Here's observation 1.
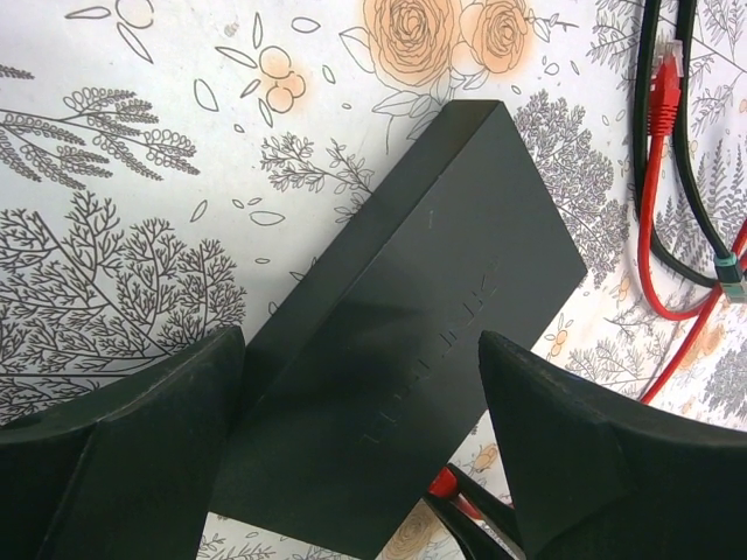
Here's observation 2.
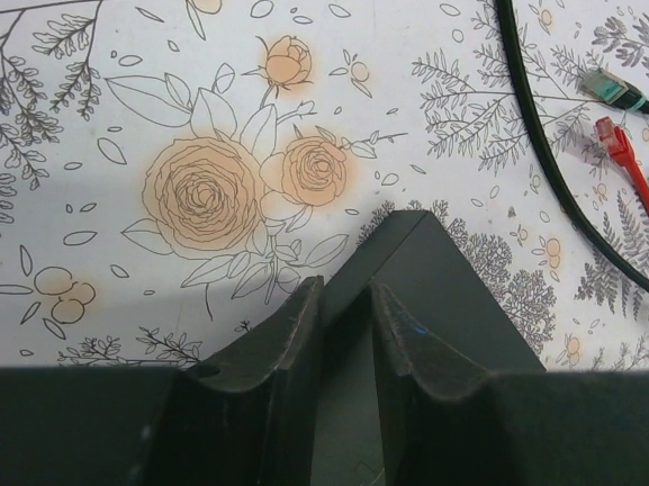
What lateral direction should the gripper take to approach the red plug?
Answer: Right.
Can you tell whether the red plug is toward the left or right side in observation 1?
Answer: Right.
